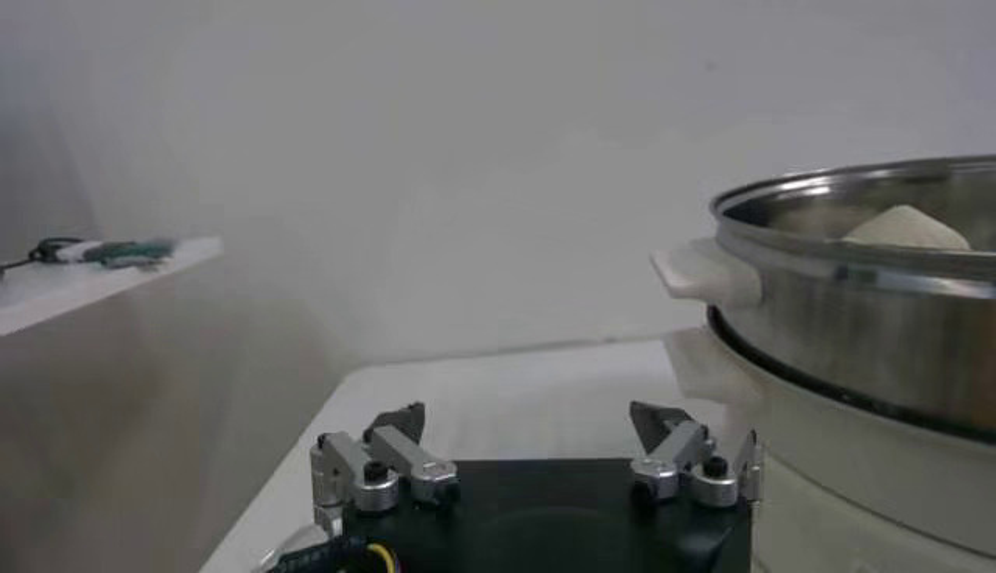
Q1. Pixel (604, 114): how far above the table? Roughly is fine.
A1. It's 11 inches up.

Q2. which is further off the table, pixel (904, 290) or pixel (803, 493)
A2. It's pixel (904, 290).

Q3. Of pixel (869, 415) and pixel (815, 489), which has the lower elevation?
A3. It's pixel (815, 489).

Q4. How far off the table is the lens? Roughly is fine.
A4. The camera is at 11 inches.

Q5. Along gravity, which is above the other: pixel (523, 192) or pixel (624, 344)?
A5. Pixel (523, 192) is higher.

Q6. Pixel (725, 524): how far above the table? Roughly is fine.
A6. It's 8 inches up.

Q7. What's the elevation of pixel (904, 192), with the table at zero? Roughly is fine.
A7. Its height is 8 inches.

